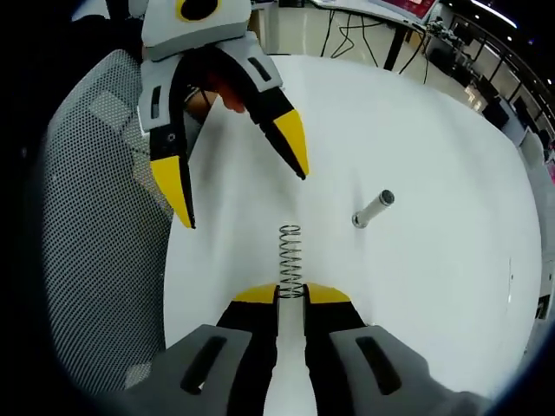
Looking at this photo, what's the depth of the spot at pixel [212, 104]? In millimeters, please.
246 mm.

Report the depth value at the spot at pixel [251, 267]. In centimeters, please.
15.6 cm.

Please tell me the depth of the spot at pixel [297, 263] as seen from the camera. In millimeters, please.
157 mm.

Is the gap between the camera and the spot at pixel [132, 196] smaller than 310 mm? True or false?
True.

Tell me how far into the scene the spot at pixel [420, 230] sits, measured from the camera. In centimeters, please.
16.2 cm.

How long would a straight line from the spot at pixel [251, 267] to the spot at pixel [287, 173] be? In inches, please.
3.9 in.

